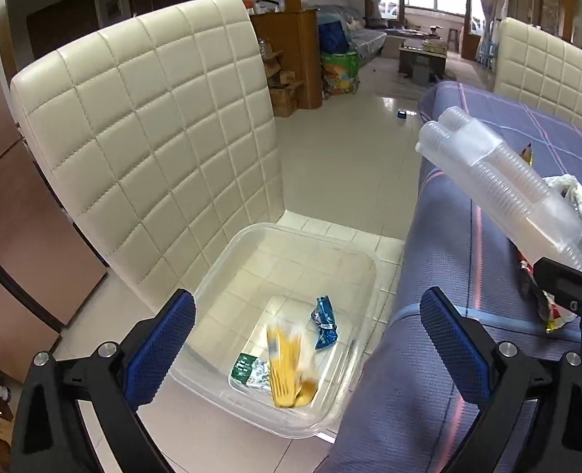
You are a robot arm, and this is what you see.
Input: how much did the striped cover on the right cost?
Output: can't tell from a photo
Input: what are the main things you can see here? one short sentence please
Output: there's a plastic bin with a few small items in it, cream tufted panels, a dark striped cover, a white cylinder-shaped object and a black and blue gripper.
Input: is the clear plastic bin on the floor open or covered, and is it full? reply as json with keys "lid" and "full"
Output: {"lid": "open", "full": false}
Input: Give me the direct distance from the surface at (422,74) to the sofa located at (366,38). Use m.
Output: 1.19 meters
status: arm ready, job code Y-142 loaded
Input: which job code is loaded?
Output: Y-142
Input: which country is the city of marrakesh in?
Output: morocco
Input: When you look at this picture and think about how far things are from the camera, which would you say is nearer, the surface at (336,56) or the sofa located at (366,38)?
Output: The surface at (336,56)
